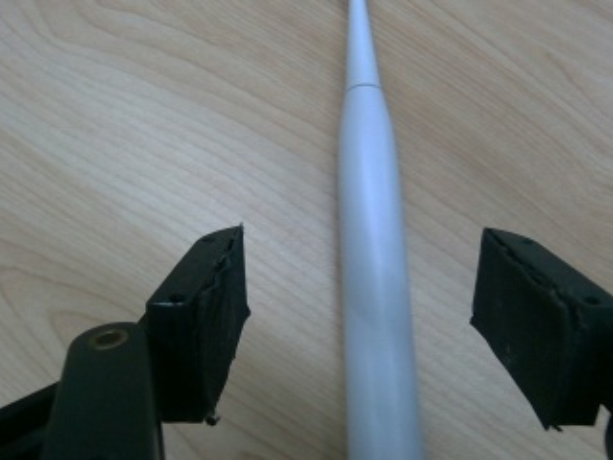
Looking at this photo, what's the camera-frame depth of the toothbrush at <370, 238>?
Around 15.1 centimetres.
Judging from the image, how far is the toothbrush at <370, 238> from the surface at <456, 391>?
Somewhere around 6.8 centimetres.
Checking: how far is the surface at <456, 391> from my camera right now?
Its depth is about 15.7 centimetres.
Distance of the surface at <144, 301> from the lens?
That's 16.2 centimetres.
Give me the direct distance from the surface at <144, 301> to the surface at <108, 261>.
Around 2.2 centimetres, point to point.
